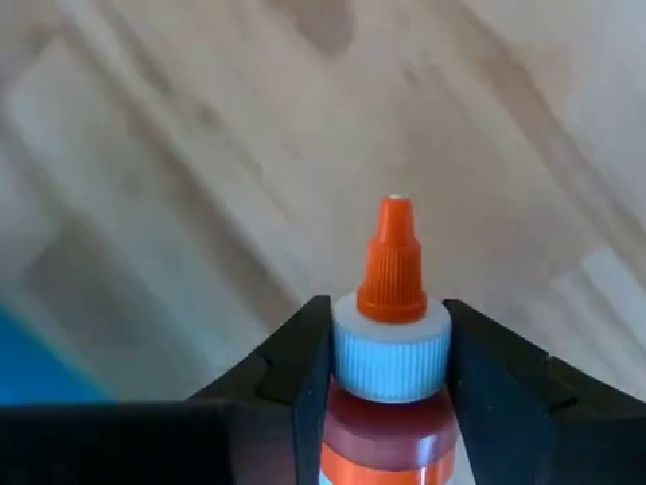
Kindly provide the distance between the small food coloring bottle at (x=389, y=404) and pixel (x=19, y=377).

Roughly 170 mm

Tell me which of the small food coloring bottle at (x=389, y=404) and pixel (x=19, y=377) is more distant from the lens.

Pixel (x=19, y=377)

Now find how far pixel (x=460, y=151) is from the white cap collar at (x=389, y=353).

Roughly 70 mm

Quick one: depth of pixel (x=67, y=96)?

Roughly 160 mm

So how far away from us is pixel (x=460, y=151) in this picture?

Roughly 126 mm

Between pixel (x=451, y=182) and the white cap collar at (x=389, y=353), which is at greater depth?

Pixel (x=451, y=182)

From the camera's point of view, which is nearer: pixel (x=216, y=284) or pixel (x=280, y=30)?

Pixel (x=280, y=30)

